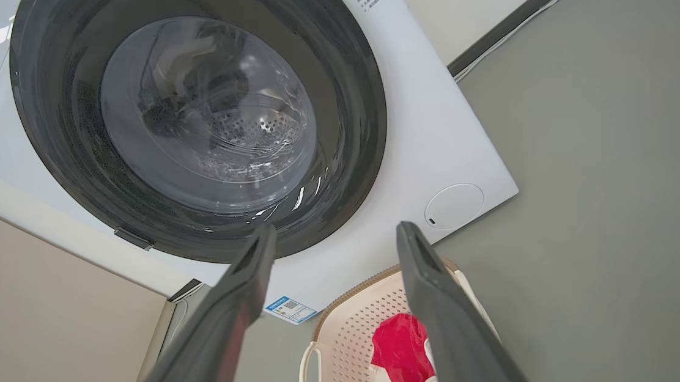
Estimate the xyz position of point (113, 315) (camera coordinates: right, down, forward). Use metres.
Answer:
(-0.978, 0.539, 1.253)

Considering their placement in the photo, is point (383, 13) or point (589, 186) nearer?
point (383, 13)

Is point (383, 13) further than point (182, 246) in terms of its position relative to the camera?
No

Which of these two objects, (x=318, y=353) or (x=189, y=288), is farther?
(x=189, y=288)

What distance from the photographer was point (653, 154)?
0.441 metres

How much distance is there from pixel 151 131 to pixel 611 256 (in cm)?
67.7

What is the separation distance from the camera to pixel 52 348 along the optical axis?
107.6 centimetres

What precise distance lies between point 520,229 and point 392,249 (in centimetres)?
23.0

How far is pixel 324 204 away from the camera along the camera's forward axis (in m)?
0.498

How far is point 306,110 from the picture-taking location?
416 millimetres

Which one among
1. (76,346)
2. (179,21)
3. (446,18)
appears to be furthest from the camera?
(76,346)

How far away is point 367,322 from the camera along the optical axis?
1.815ft

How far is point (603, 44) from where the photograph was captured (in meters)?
0.600

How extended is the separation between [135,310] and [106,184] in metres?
1.191

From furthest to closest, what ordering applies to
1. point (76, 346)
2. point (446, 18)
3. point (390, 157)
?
point (76, 346) > point (446, 18) > point (390, 157)

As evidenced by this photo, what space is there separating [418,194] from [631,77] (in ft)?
1.459

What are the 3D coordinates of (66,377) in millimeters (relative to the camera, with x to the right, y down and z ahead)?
(-1047, 719, 1083)

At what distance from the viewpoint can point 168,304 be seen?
4.707 feet

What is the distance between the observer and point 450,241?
1.987ft

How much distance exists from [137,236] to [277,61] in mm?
366

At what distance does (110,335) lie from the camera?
4.016ft

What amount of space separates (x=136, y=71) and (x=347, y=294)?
0.461 m

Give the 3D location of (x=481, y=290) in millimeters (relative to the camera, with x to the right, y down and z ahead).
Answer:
(239, 168, 514)
